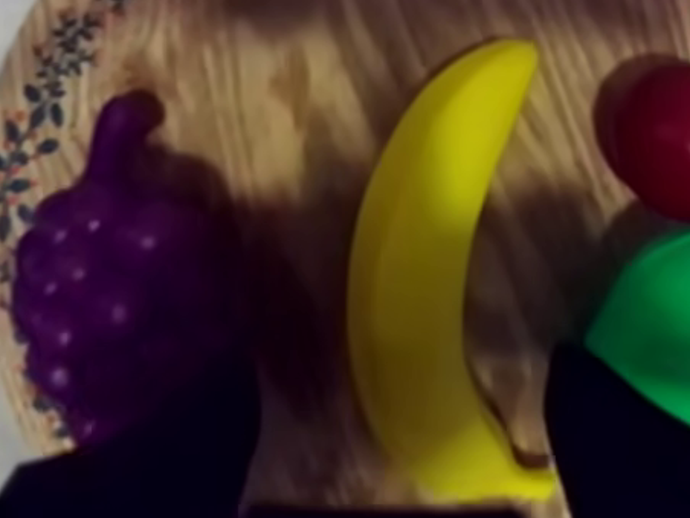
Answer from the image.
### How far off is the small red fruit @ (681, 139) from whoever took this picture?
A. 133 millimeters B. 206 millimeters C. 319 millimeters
A

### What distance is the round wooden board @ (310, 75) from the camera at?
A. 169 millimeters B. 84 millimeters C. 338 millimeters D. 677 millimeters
A

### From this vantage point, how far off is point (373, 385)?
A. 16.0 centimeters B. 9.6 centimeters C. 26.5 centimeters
A

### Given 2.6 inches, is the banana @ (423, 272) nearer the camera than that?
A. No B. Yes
A

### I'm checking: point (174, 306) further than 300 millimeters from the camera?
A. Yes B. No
B

